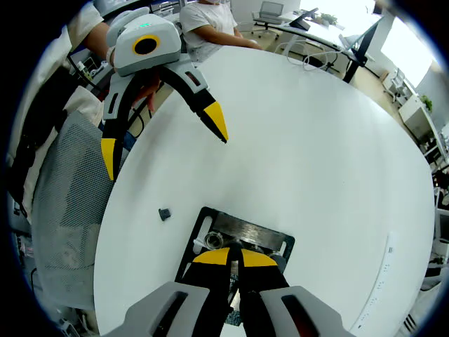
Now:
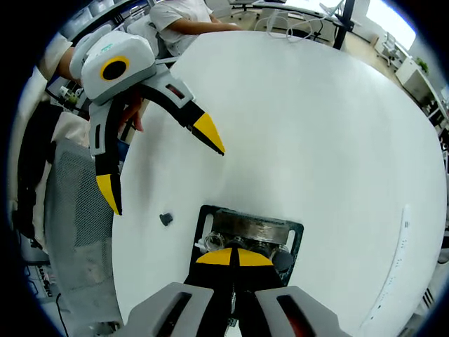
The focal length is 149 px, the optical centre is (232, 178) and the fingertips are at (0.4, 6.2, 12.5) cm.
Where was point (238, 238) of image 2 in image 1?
[237, 239]
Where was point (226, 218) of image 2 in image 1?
[226, 220]
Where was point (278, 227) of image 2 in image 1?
[274, 234]
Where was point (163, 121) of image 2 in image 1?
[172, 118]
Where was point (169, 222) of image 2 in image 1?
[166, 218]
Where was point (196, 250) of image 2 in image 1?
[190, 251]
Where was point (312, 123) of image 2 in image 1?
[314, 145]
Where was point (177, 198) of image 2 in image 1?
[176, 195]
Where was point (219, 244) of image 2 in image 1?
[218, 244]
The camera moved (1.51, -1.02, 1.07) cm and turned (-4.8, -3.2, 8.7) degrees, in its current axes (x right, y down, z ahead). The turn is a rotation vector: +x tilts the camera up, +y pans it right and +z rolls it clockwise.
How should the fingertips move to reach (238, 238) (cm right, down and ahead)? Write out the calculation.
Same point in image 1: (237, 239)
Lens distortion: small
With the camera's turn undone = (237, 239) rotated by (4.8, 3.2, -8.7) degrees = (253, 223)
Disparity in x = 253 - 238 = 15 px
Pixels from centre = 253 - 232 = 21 px
Depth = (focal length × move right - pixels from centre × move ahead) / disparity = (149 × 1.51 - 21 × 1.07) / 15 = (224.99 - 22.47) / 15 = 202.52 / 15 = 13.5 cm
Right of the camera ≈ 0.6 cm
Down from the camera ≈ 5.8 cm
From the fingertips = (right, down, depth) - fingertips = (0.6, 5.8, 13.5) - (0.4, 6.2, 12.5) = (0.2, -0.4, 1.0) cm
Would closing now pinch that exact spot? maybe
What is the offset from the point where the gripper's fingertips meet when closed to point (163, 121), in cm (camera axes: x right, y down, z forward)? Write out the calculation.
Same point in image 1: (172, 118)
Lens distortion: too large to triangulate
Estimated depth ≈ 23.7 cm
Right of the camera ≈ -12.5 cm
Down from the camera ≈ -10.3 cm
From the fingertips = (right, down, depth) - fingertips = (-12.5, -10.3, 23.7) - (0.4, 6.2, 12.5) = (-12.9, -16.5, 11.2) cm
Would closing now pinch that exact spot? no
